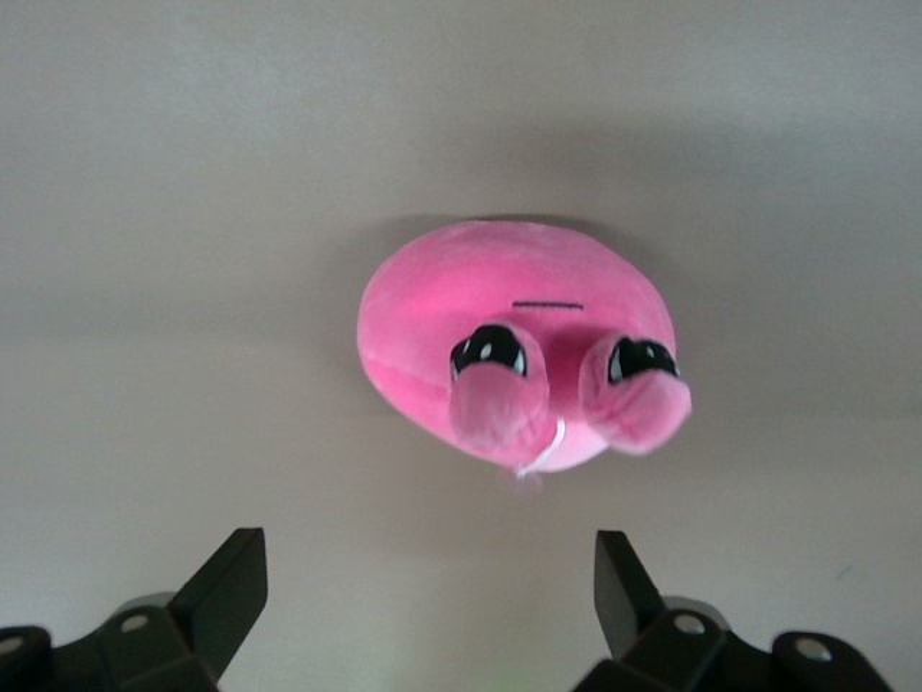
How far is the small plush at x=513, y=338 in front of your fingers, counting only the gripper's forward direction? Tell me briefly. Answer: 9.0 cm from the fingertips.
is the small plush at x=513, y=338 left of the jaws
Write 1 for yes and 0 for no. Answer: 0
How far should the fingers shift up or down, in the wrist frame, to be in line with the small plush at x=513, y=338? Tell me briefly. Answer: Approximately 6.1 cm up.
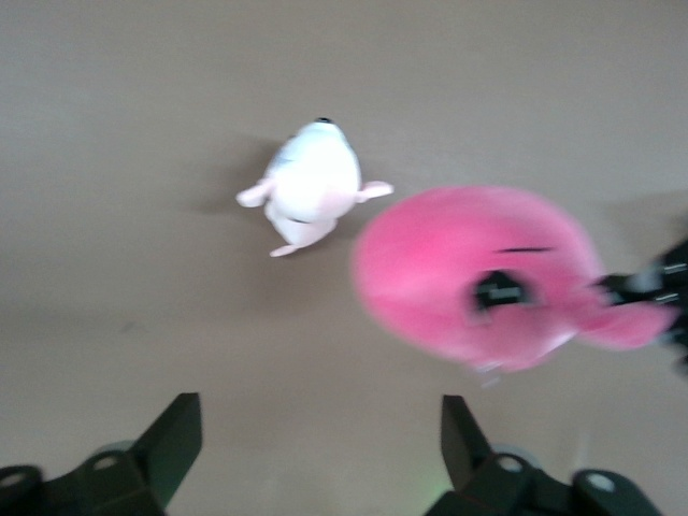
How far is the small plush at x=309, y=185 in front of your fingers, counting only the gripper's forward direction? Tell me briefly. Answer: 27.8 cm from the fingertips.
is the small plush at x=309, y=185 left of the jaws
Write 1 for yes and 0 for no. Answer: 1
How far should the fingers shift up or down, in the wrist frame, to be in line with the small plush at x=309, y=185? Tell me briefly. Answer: Approximately 11.8 cm up.
